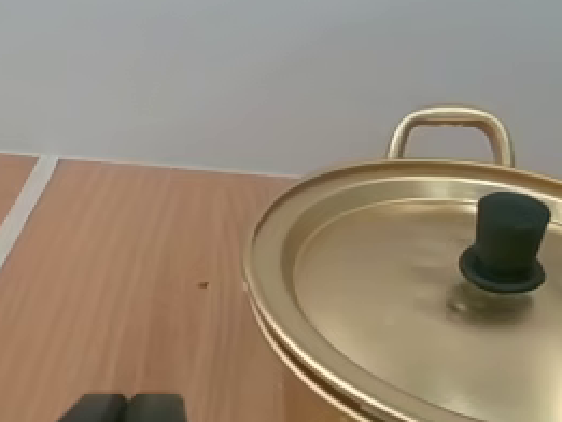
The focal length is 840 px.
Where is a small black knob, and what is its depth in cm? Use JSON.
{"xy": [498, 263], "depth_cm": 26.7}
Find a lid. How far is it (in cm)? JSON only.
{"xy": [485, 306], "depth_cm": 26.0}
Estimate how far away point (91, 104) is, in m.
0.48
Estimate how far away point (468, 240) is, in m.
0.30
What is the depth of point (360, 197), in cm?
33.1
